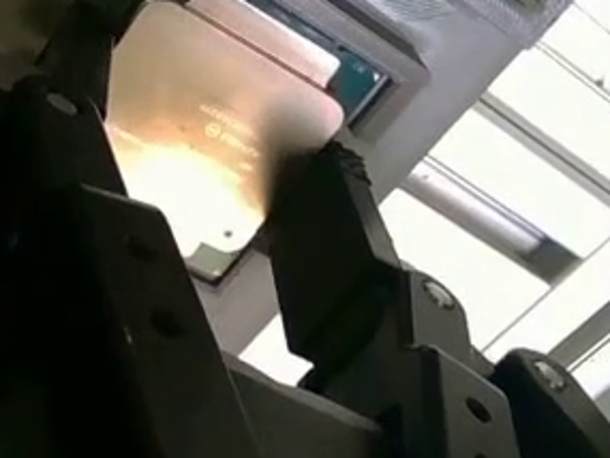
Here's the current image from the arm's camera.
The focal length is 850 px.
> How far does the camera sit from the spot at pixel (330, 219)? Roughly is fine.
Its depth is about 142mm.
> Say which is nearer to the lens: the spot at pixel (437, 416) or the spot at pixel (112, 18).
It's the spot at pixel (437, 416).
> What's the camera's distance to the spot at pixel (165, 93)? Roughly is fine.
Its depth is about 139mm.
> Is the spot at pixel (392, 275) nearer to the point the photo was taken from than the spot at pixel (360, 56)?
Yes.
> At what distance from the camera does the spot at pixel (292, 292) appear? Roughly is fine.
It's 143mm away.
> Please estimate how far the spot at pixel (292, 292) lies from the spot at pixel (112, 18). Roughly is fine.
Estimated: 55mm.
